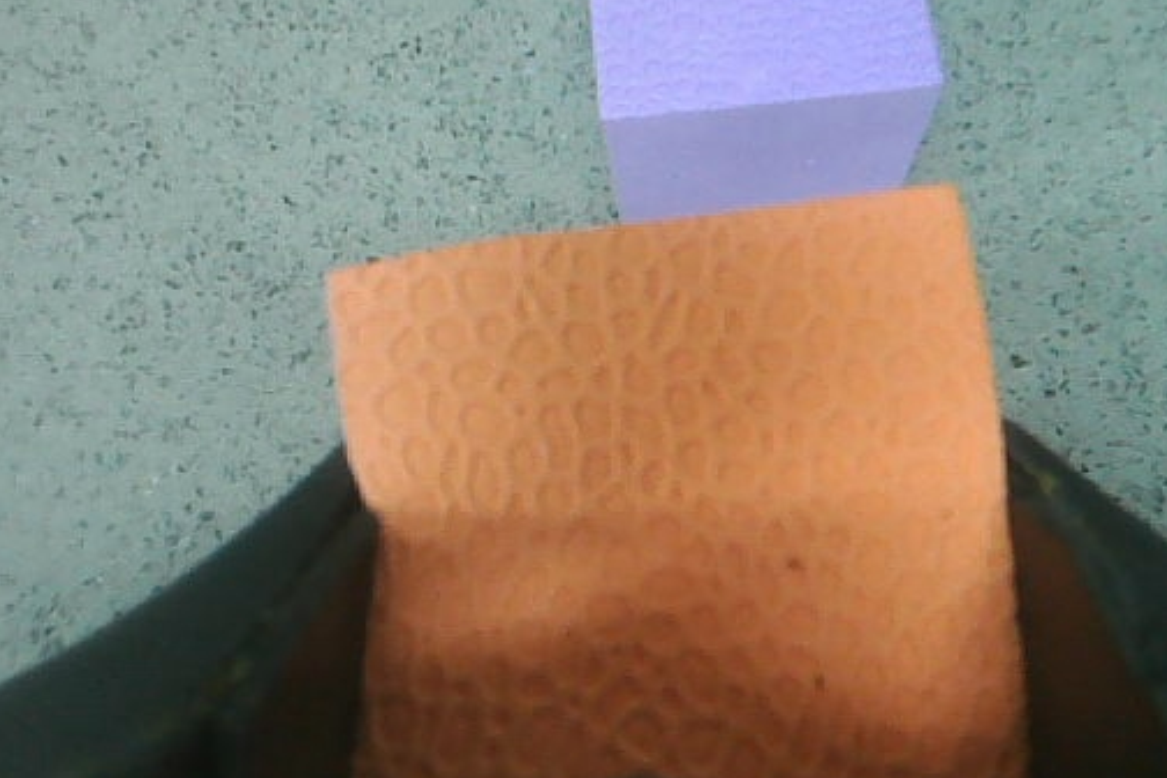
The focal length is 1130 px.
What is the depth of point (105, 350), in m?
0.246
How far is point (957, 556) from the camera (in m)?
0.098
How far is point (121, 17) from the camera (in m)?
0.278
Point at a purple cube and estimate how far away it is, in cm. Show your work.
Location: (765, 47)
Edges: (592, 34), (924, 1)
Size in the image = sqrt((924 - 592)^2 + (34 - 1)^2) = 334 px
True size: about 5.9 cm
Distance from the camera = focal length * true size / size in the image = 1130 * 5.9 / 334 = 20.0 cm
